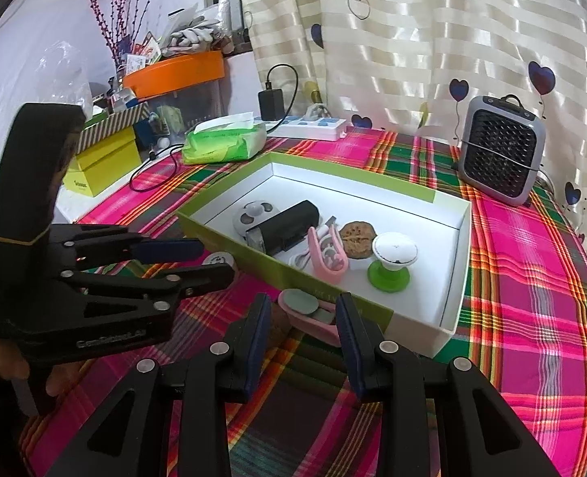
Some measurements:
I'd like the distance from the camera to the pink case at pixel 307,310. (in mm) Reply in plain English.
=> Looking through the camera, the pink case at pixel 307,310 is about 144 mm away.
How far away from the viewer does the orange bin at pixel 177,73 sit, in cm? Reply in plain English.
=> In this image, the depth of the orange bin at pixel 177,73 is roughly 40.8 cm.
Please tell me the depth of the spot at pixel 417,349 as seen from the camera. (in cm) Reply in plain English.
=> In camera coordinates, the spot at pixel 417,349 has a depth of 13.0 cm.
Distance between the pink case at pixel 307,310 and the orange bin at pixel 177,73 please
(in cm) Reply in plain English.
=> Measured point to point, the pink case at pixel 307,310 and the orange bin at pixel 177,73 are 54.4 cm apart.
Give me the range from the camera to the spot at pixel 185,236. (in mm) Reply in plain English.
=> The camera is separated from the spot at pixel 185,236 by 245 mm.
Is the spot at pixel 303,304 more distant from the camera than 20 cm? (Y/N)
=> N
